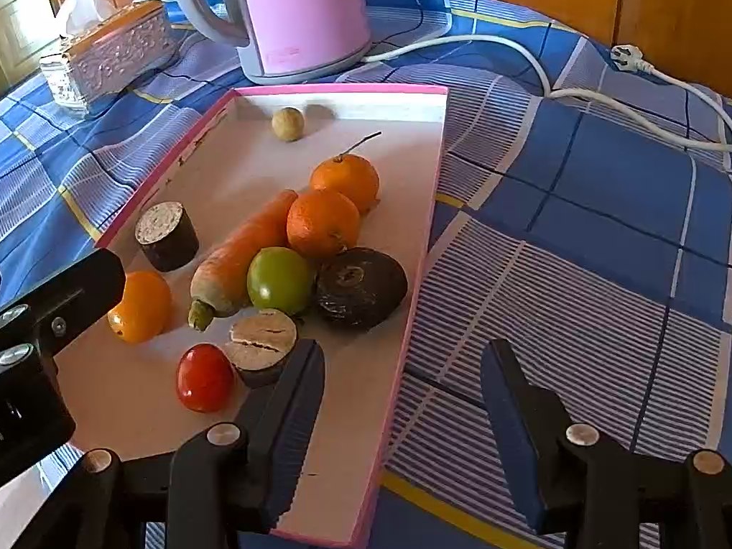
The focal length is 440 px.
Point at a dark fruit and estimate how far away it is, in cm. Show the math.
Location: (360, 286)
Endpoints: (355, 327), (368, 249)
Apparent size = √((368 - 355)² + (327 - 249)²) = 79 px
Actual size ≈ 3.7 cm
Depth = focal length · actual size / apparent size = 440 · 3.7 / 79 = 20.6 cm
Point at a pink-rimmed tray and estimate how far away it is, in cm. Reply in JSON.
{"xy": [229, 166], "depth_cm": 30.3}
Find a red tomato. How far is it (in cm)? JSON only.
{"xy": [205, 376], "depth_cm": 16.3}
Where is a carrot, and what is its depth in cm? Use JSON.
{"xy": [221, 276], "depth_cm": 19.4}
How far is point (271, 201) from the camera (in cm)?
24.9
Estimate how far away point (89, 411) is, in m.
0.17
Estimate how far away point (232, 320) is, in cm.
20.5
